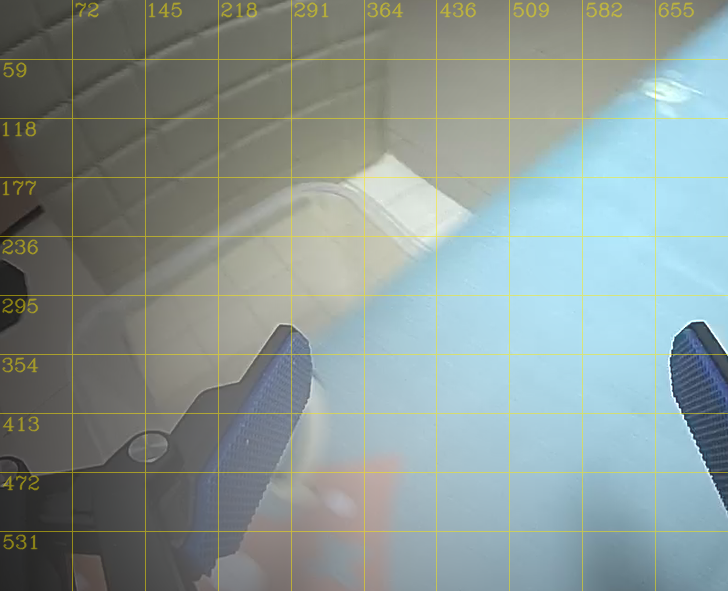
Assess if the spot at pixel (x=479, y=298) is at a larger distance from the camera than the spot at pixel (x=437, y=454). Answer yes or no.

Yes

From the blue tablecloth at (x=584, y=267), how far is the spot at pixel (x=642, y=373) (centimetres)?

5.0 centimetres

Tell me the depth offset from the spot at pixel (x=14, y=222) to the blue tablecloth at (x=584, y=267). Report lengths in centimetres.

-108.5 centimetres

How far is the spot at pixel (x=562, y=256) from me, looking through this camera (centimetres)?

21.3 centimetres

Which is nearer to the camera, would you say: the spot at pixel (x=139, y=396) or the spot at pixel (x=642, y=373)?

The spot at pixel (x=642, y=373)

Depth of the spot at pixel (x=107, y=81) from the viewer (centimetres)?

41.1 centimetres

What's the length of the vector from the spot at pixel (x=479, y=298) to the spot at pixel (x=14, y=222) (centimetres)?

147.9 centimetres

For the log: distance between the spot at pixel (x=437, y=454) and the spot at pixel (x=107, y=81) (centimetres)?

40.0 centimetres

